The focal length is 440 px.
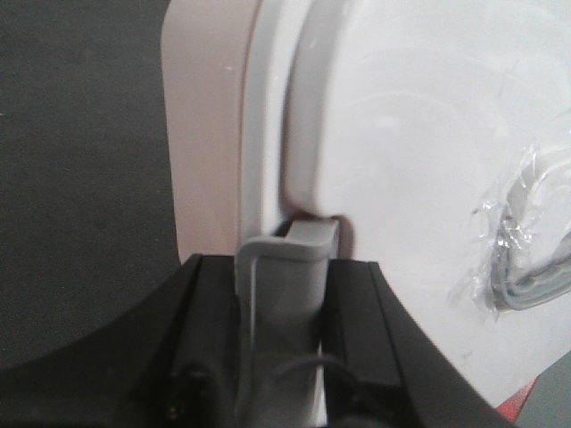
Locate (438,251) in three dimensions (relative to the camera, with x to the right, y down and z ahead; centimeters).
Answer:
(5.9, 2.0, 15.9)

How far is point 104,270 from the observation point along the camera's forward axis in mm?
384

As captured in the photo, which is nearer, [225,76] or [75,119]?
[225,76]

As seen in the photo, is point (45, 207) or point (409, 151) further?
point (45, 207)

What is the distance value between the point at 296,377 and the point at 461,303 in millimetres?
97

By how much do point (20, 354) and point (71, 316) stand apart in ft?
0.150

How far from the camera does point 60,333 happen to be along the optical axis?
36.0 cm

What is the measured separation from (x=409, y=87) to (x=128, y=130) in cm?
47.1

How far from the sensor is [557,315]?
0.236 meters

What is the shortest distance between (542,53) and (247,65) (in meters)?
0.104

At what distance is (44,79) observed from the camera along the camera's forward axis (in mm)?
549

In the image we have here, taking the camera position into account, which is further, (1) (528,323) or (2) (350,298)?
(1) (528,323)

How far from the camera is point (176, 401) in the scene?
73 mm

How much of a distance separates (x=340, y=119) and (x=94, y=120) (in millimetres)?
488

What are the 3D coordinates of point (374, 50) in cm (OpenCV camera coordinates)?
(2.3, -3.3, 10.0)

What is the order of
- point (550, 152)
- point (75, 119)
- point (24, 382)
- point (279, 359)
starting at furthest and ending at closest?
point (75, 119), point (550, 152), point (279, 359), point (24, 382)

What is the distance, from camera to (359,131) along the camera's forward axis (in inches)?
4.27

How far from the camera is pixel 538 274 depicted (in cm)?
19.8

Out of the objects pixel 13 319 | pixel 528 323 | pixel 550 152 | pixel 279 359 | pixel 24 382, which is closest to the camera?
pixel 24 382

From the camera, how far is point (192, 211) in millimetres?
132

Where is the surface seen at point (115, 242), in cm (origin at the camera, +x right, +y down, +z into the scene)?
(-13.5, 4.1, 37.7)

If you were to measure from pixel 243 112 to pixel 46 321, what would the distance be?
342mm

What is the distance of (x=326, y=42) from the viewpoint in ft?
0.300
